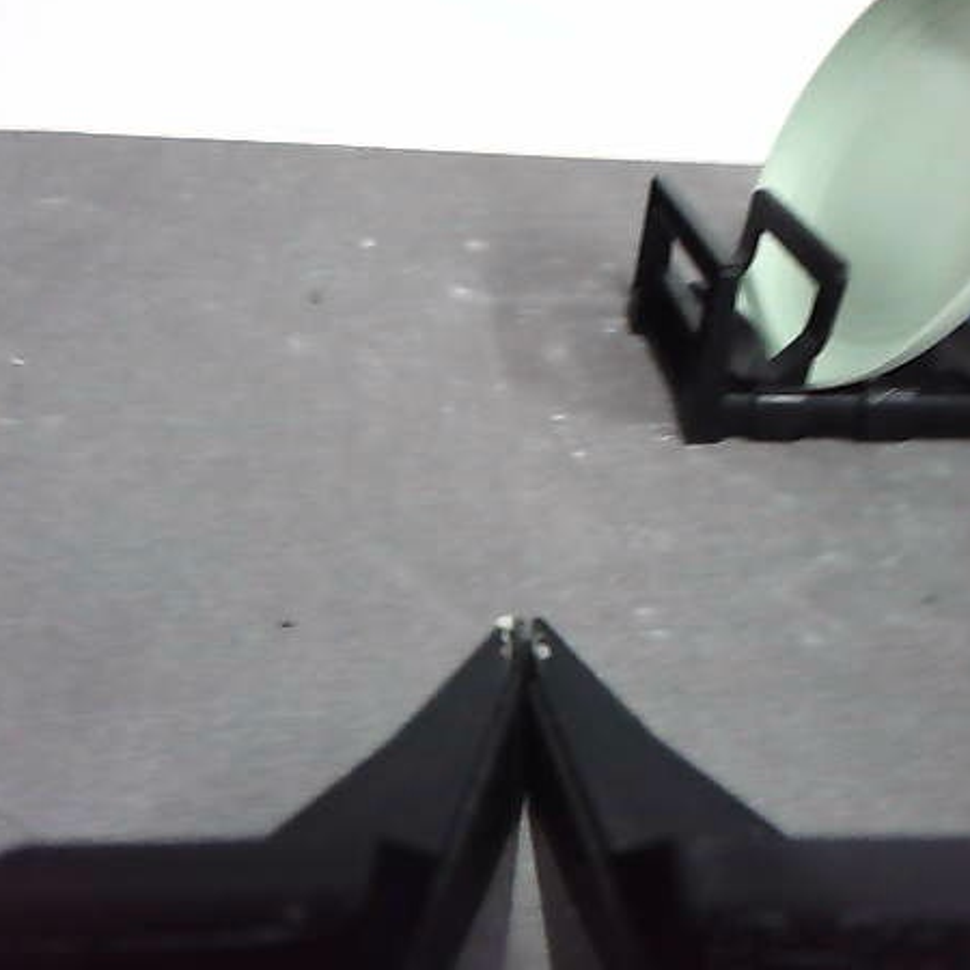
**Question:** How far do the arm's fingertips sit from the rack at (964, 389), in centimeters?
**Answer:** 37.1 centimeters.

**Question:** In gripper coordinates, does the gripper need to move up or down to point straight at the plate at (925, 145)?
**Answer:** Up.

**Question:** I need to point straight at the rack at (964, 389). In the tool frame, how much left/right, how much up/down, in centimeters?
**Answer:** Right: 19.8 centimeters, down: 5.5 centimeters.

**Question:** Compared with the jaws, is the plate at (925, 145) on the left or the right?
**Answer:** Right.

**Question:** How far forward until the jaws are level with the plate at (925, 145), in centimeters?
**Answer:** 34.8 centimeters.

